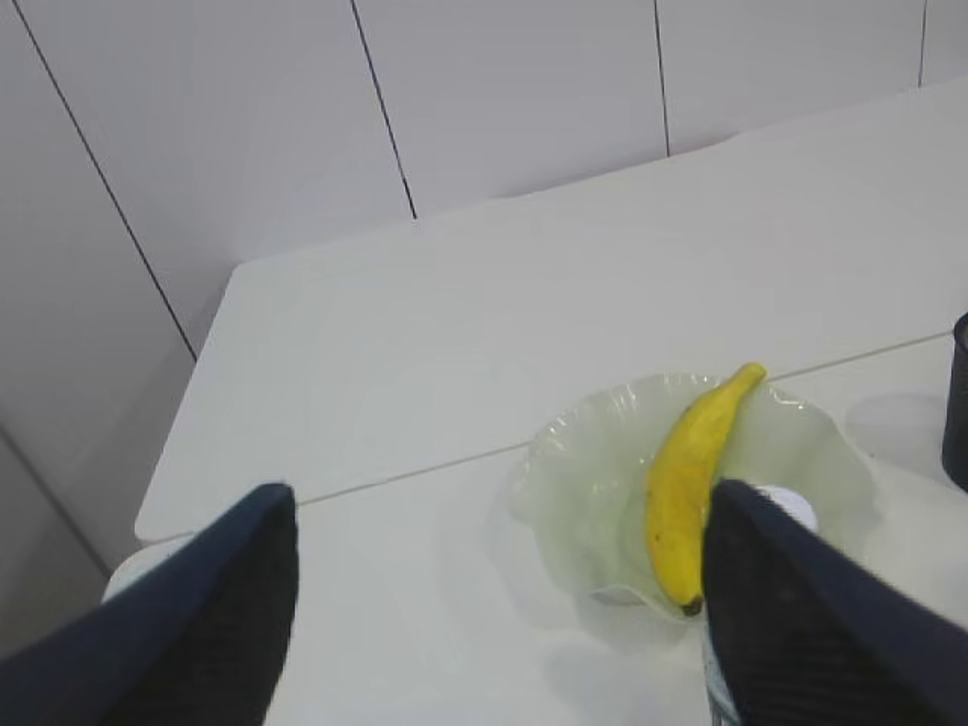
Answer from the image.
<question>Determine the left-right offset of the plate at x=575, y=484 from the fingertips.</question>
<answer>Right by 6.0 cm.</answer>
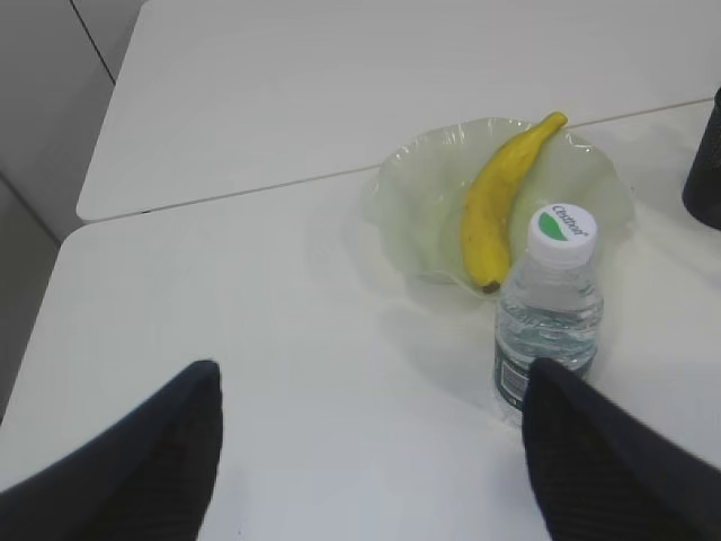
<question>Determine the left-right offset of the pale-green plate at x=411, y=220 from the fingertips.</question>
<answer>Right by 4.3 cm.</answer>
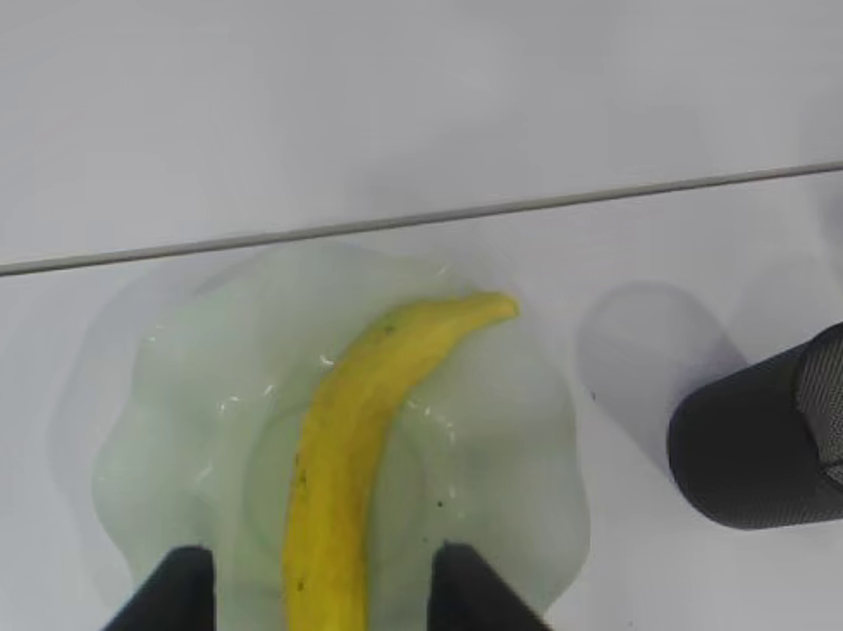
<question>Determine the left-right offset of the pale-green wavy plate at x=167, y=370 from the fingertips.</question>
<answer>Left by 6.9 cm.</answer>
